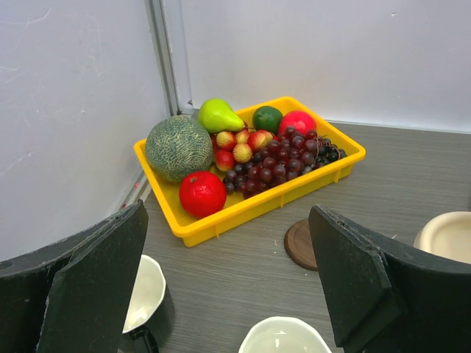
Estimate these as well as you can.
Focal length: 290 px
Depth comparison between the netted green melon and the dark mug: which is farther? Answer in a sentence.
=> Comparing the dark mug and the netted green melon, the more distant object is the netted green melon.
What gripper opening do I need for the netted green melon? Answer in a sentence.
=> The true width of the netted green melon is 11.4 cm.
